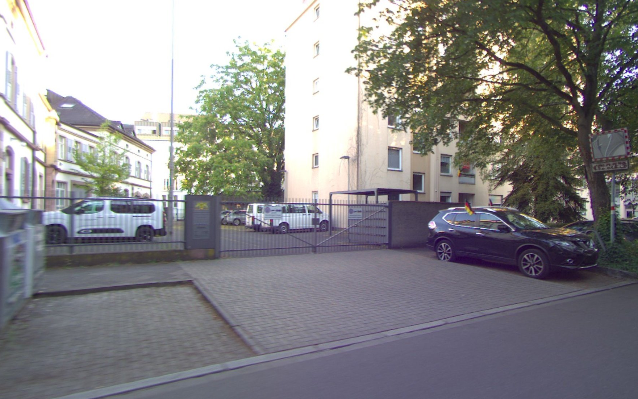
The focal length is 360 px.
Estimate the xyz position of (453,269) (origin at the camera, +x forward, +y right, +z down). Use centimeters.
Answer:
(908, 347, 173)

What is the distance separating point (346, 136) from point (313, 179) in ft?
16.3

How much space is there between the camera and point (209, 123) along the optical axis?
36.5 m

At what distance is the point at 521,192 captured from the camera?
25.6 m

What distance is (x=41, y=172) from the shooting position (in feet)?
84.0

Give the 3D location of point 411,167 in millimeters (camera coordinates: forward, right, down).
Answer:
(25911, 6720, -2223)

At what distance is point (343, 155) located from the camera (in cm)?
2305

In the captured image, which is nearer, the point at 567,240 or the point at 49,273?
the point at 49,273

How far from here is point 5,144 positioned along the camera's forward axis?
48.0 ft

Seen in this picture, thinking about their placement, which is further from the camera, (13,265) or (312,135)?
(312,135)

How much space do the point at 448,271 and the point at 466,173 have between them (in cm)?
2183

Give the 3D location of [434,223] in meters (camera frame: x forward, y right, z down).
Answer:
(11.67, 3.81, 0.75)

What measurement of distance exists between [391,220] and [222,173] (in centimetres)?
1977

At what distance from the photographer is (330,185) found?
2538 centimetres

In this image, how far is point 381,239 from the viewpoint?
1396cm

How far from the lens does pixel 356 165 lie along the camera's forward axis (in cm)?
2301

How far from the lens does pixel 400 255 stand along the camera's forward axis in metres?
11.2

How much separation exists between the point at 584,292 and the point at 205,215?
918 centimetres

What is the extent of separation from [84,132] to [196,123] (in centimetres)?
999

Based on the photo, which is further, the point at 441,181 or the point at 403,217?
the point at 441,181

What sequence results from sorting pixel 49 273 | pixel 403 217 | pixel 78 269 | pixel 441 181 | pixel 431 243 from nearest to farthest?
pixel 49 273, pixel 78 269, pixel 431 243, pixel 403 217, pixel 441 181

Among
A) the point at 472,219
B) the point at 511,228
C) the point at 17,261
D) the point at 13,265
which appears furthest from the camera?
the point at 472,219

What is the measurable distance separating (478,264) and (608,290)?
10.9ft
